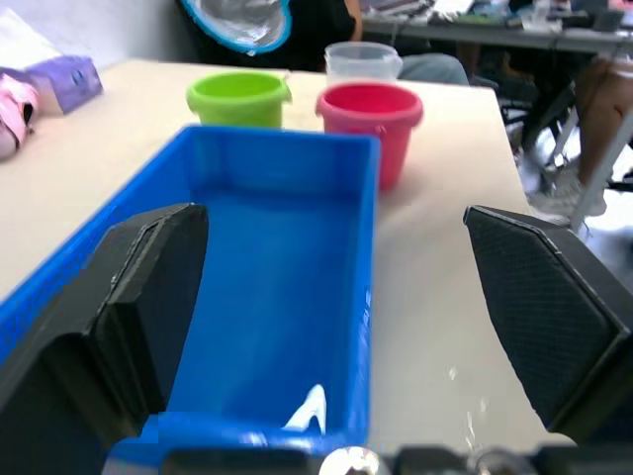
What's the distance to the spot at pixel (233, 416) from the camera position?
210 mm or so.

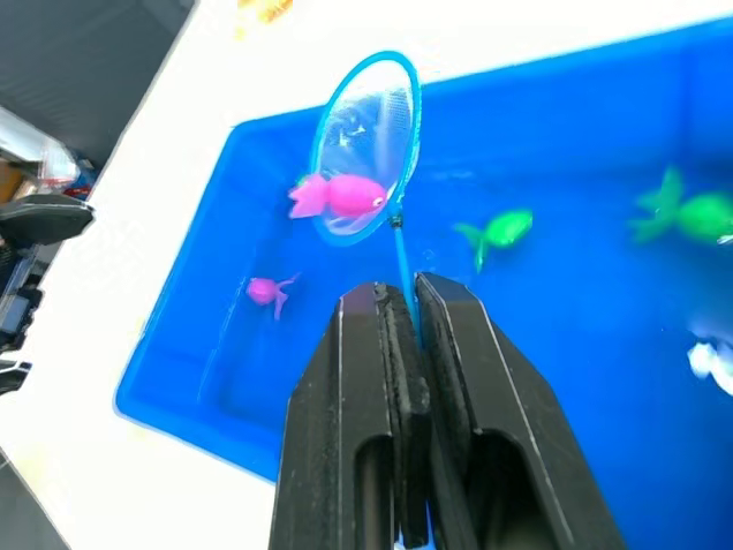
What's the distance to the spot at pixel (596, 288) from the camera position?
193 mm or so.

